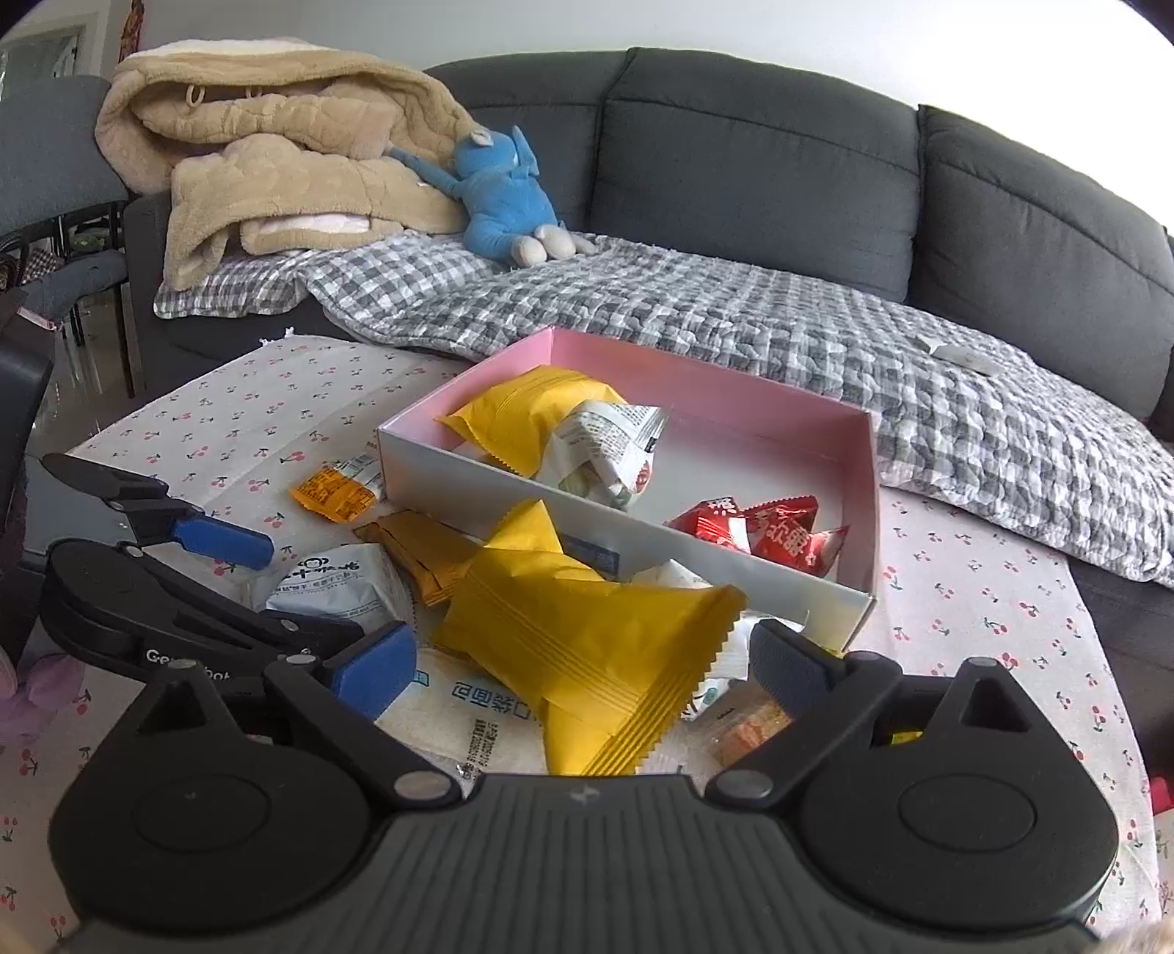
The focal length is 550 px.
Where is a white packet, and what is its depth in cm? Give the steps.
Pixel: (596, 455)
Edge pixels: (554, 431), (652, 462)
Apparent span = √((652 - 554)² + (462 - 431)²) = 103 px
Actual span ≈ 5.2 cm
Depth = focal length · actual span / apparent span = 550 · 5.2 / 103 = 27.8 cm
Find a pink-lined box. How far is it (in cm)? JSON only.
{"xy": [748, 439], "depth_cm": 37.9}
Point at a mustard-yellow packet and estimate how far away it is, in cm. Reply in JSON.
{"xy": [515, 415], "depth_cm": 29.9}
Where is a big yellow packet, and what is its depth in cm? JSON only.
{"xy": [605, 660], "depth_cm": 13.4}
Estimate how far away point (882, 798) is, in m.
0.048
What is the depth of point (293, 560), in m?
0.255
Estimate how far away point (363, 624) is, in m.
0.211
